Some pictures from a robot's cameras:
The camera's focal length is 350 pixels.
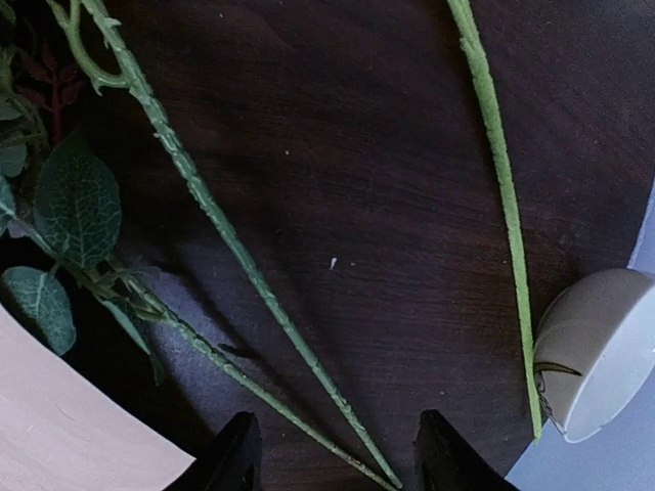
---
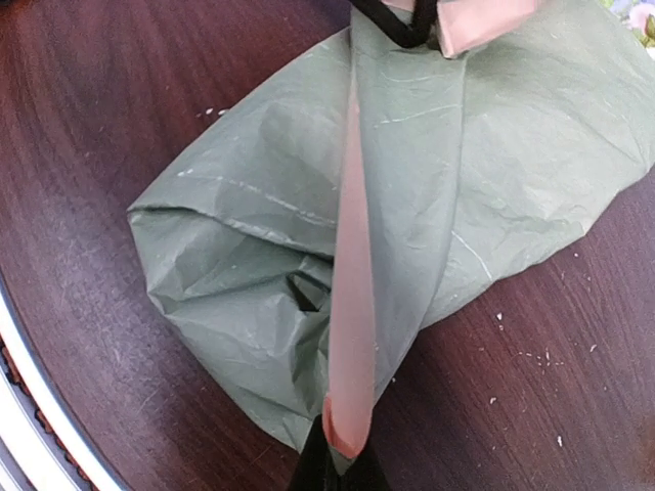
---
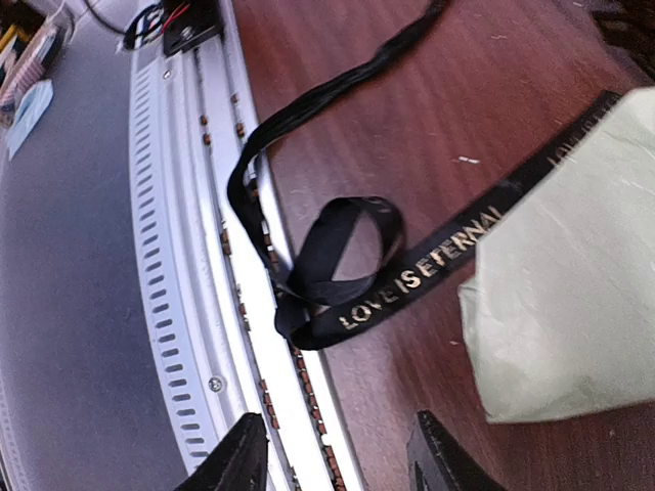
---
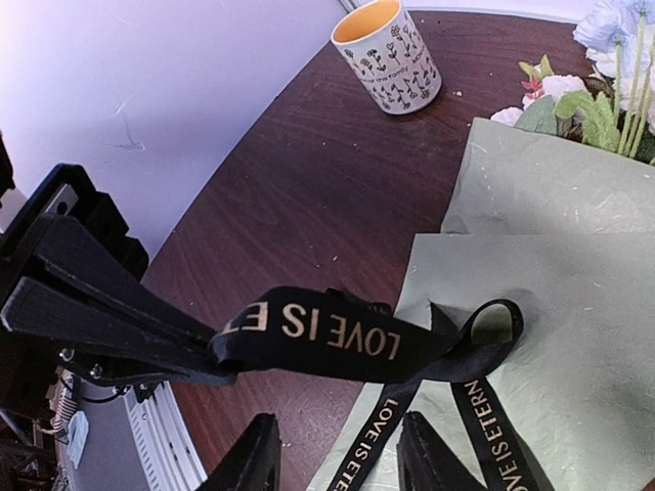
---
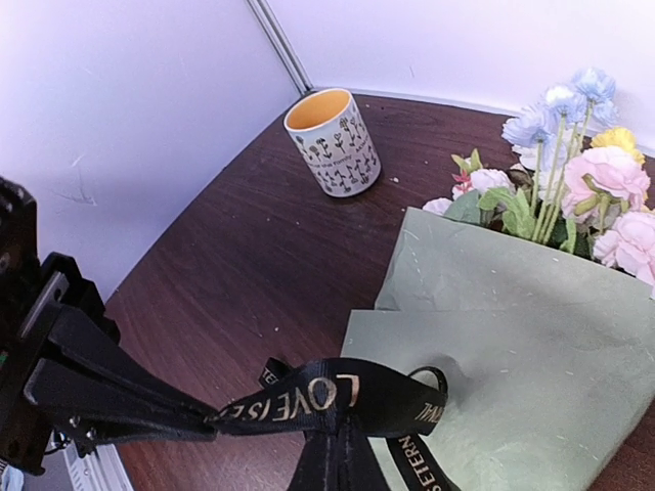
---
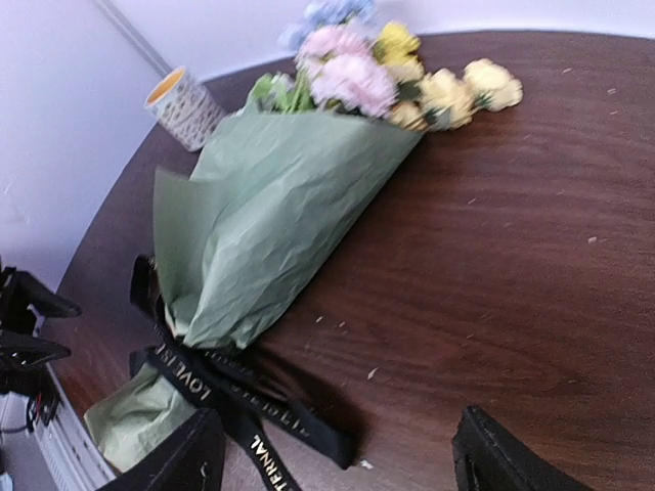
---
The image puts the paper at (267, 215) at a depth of 0.234 m.
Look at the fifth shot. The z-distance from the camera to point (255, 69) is 0.681 m.
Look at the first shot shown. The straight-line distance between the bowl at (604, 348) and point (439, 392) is 0.101 m.
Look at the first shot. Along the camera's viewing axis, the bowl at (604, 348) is 0.128 m out.
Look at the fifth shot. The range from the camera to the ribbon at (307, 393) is 0.091 m.
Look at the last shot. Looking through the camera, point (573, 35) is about 0.317 m away.
